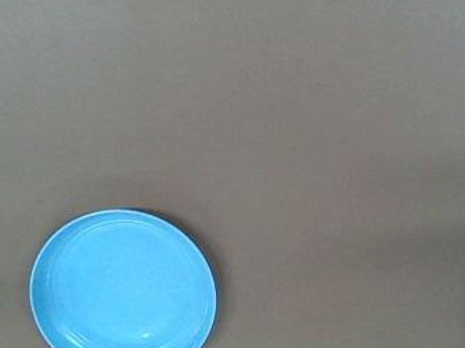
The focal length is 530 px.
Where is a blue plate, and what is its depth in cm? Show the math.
Position in the image: (121, 293)
Endpoints: (30, 295), (215, 295)
Size in the image = 215 - 30 = 185 px
Real size ≈ 19.9 cm
Distance = focal length · real size / size in the image = 530 · 19.9 / 185 = 57.0 cm
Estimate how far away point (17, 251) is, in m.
0.58
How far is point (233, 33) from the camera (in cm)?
53.2
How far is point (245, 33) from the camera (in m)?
0.53
